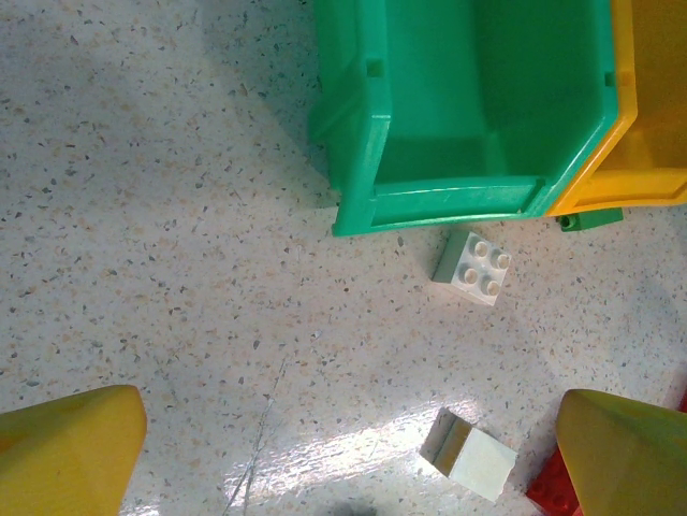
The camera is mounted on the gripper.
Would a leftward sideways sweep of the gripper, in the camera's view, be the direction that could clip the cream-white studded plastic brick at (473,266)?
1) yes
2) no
2
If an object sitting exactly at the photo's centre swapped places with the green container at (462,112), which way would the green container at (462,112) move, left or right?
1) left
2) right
1
